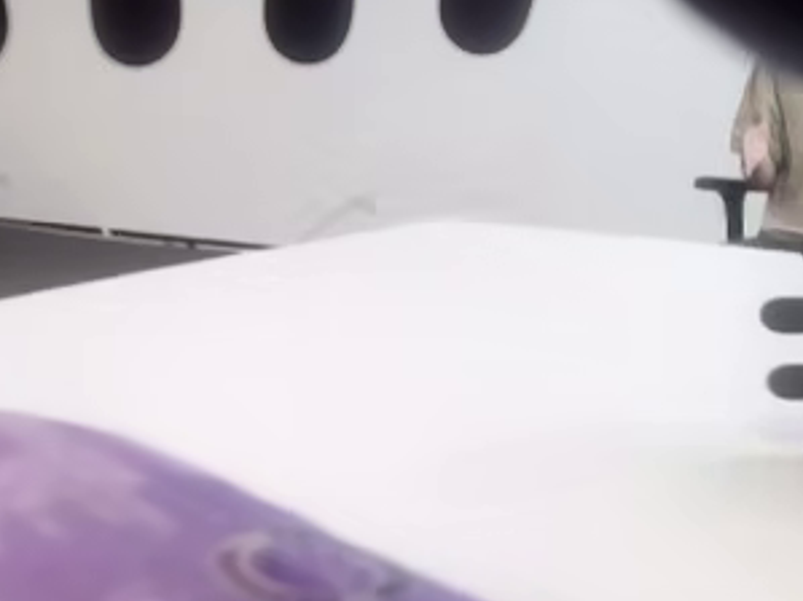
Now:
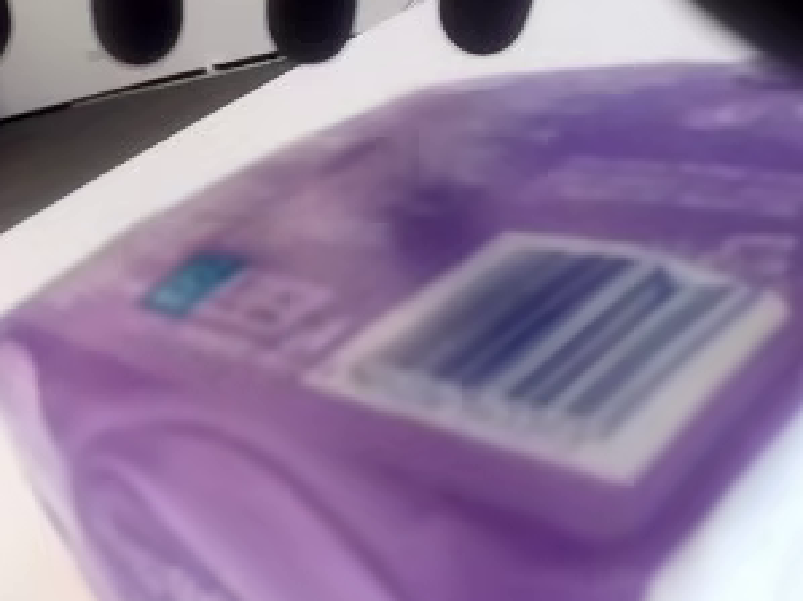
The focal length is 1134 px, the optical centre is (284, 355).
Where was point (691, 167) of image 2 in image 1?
out of view
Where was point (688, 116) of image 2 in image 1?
[125, 593]
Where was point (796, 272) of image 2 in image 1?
out of view
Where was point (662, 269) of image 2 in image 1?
out of view
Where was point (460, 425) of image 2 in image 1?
out of view
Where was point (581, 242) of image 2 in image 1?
out of view
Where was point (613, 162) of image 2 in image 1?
out of view
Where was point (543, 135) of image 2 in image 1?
out of view
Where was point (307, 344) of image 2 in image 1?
out of view
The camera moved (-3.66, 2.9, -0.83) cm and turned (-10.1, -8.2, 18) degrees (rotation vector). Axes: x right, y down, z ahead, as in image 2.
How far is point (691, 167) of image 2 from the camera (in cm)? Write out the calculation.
Same point in image 1: out of view, so can't triangulate
Estimated depth ≈ 9.6 cm
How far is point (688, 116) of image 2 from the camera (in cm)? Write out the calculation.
Same point in image 1: (125, 593)
Lens distortion: too large to triangulate
Estimated depth ≈ 10.6 cm
